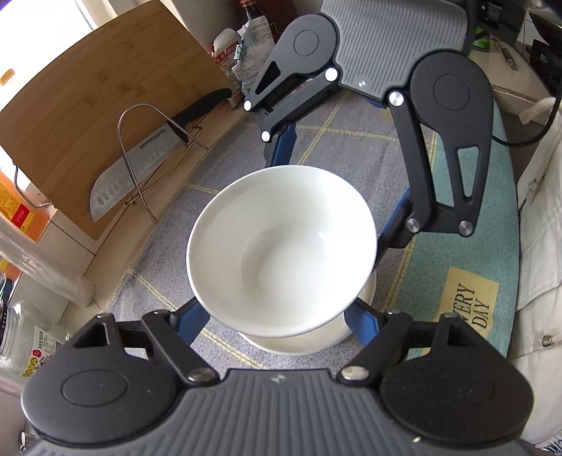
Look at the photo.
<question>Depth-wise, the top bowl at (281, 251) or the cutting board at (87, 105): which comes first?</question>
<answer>The top bowl.</answer>
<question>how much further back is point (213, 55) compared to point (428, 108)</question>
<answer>336 mm.</answer>
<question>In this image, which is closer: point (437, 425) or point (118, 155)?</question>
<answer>Point (437, 425).</answer>
